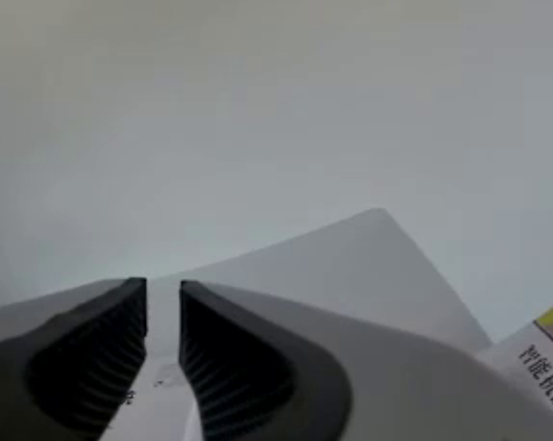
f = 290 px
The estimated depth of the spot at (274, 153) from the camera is 17.7 in.
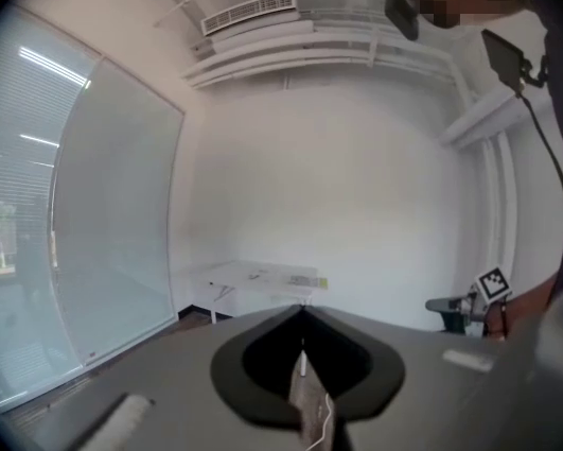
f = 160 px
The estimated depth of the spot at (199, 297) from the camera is 63.8 in.
